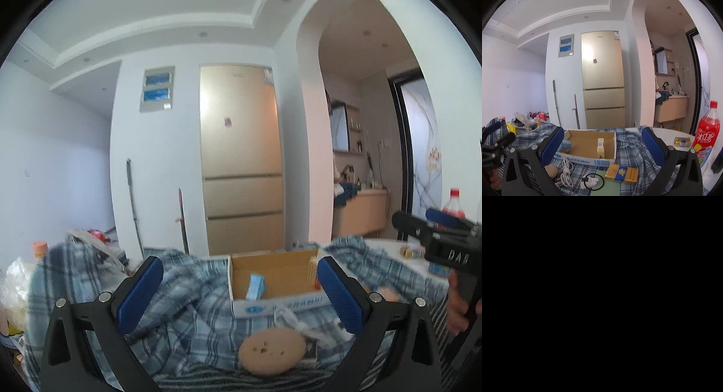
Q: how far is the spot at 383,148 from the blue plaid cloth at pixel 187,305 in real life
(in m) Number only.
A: 2.38
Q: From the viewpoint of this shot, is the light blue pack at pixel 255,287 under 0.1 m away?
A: No.
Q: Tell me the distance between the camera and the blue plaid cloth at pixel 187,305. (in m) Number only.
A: 0.28
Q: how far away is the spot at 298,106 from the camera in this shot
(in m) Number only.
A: 1.34
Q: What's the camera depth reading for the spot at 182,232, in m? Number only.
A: 1.32
